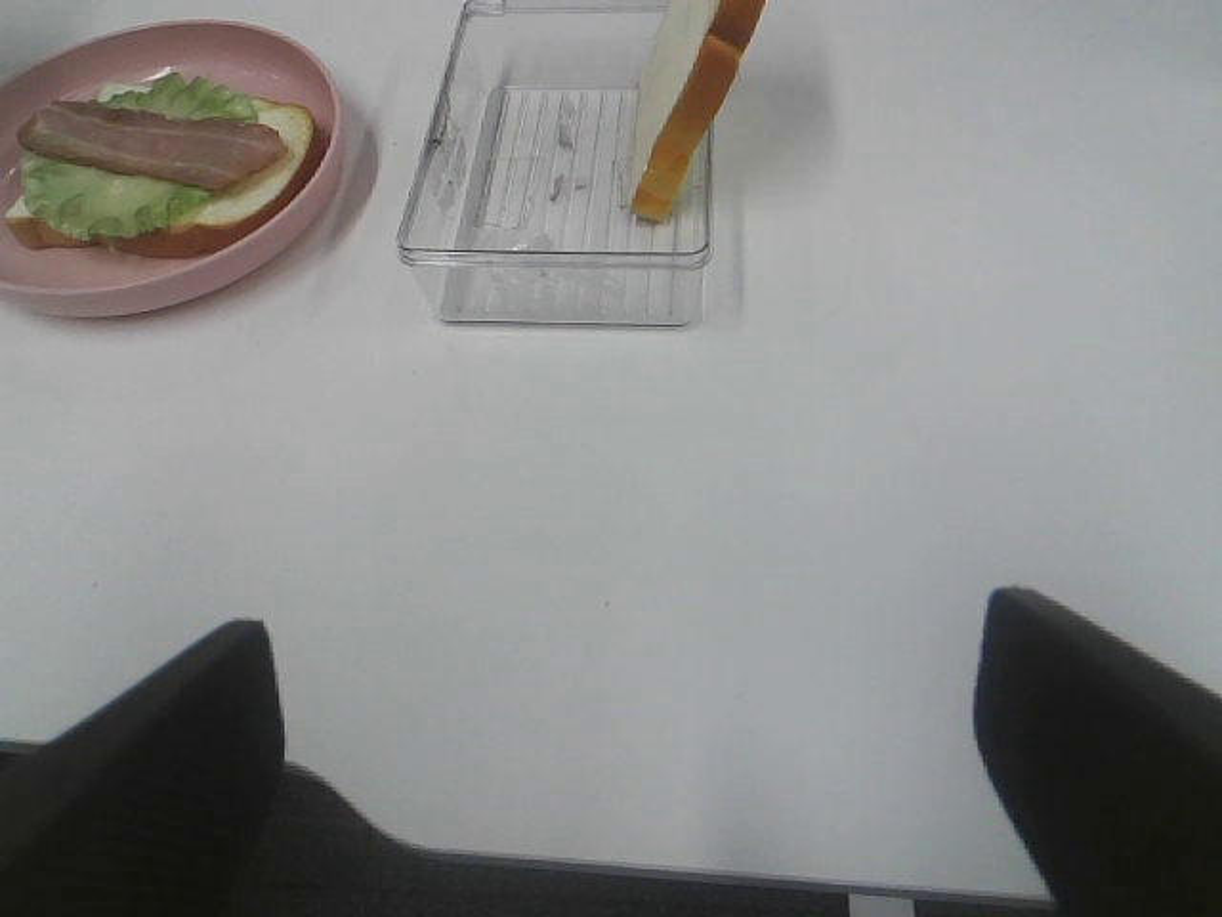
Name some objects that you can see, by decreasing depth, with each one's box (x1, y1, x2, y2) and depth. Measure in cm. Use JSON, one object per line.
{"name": "pink plate", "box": [0, 21, 342, 317], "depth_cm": 52.3}
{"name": "clear plastic container", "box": [399, 0, 712, 327], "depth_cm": 46.8}
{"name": "bacon strip", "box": [19, 101, 286, 191], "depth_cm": 44.8}
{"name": "green lettuce leaf", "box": [21, 73, 256, 241], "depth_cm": 44.5}
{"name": "bread slice", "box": [6, 99, 325, 258], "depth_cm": 44.4}
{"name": "bread slice", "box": [632, 0, 766, 222], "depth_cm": 38.8}

